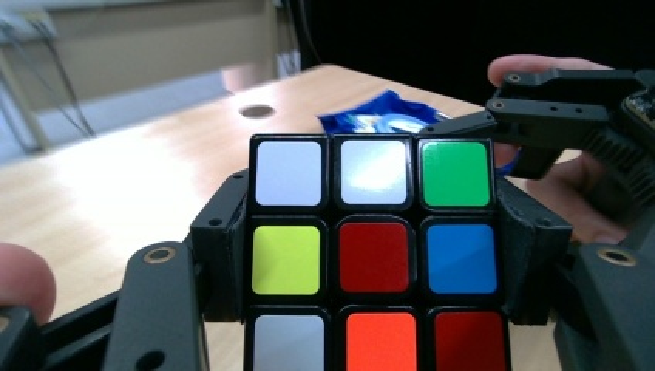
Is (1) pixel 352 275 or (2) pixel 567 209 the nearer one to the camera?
(1) pixel 352 275

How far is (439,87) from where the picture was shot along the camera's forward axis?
3.617ft

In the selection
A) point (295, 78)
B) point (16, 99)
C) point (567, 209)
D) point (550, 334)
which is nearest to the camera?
point (567, 209)

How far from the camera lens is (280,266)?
82 mm

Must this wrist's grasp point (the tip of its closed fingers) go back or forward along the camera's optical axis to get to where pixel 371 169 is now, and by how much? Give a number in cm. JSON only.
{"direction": "back", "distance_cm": 2.6}

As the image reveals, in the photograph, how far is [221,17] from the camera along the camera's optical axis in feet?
5.221

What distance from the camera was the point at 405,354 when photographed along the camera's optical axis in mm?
78

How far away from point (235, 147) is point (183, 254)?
1.155 ft

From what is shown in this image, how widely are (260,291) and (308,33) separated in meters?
1.457

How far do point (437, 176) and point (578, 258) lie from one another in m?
0.033

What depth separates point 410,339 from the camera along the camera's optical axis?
7.8 cm

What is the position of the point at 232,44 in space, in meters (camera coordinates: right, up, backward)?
(-0.480, 0.718, -1.696)

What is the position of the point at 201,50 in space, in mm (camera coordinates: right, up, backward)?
(-598, 644, -1591)

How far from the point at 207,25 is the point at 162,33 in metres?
0.215

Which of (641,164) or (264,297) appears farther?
(641,164)

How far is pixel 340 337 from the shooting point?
0.079 metres

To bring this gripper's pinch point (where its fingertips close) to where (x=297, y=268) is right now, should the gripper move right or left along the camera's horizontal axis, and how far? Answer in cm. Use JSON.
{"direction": "left", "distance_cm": 1.7}

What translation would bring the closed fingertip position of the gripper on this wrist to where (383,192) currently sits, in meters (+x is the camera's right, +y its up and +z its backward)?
(0.004, 0.000, 0.028)

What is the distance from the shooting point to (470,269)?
8.0cm

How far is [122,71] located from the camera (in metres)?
1.386

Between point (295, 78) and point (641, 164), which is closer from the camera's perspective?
point (641, 164)

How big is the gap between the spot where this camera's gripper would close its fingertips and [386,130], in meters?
0.263

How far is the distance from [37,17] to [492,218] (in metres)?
1.586

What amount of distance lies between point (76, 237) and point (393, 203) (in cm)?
30.6

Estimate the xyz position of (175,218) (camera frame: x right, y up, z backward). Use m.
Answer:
(-0.137, -0.030, -0.302)

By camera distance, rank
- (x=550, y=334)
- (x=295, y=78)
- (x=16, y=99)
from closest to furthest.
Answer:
1. (x=550, y=334)
2. (x=295, y=78)
3. (x=16, y=99)

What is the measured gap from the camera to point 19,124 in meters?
1.320
